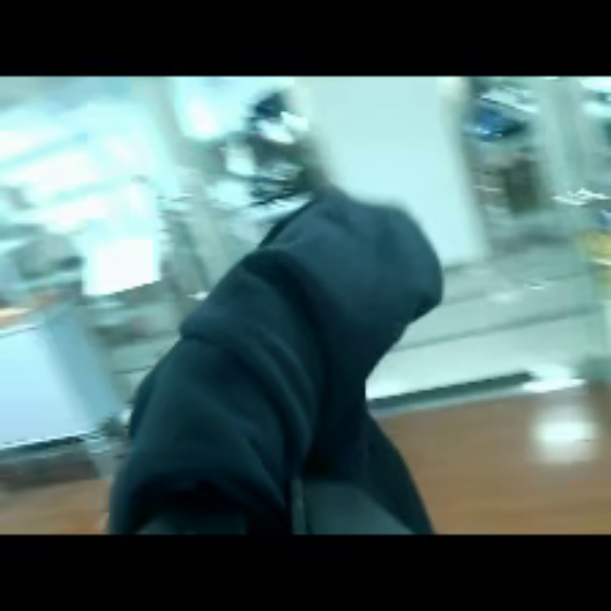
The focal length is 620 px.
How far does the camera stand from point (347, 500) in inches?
5.84

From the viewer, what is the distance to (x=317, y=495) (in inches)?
6.02
